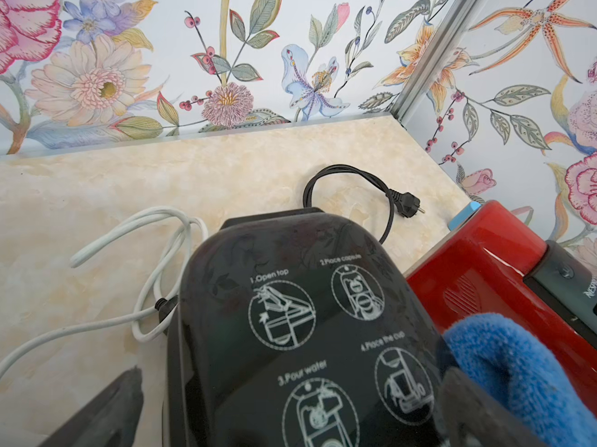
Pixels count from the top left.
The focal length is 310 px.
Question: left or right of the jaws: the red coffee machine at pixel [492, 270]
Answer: That's right.

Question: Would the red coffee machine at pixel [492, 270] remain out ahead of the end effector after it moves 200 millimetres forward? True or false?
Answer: False

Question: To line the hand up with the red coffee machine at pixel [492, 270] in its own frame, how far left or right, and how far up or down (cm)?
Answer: Move 16.0 centimetres to the right and 6.0 centimetres down.

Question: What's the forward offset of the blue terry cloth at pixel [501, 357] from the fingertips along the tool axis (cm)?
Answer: Something like 1.4 centimetres.

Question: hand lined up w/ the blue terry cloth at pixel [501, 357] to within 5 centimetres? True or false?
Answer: False

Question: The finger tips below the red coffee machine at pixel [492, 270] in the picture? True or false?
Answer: True.

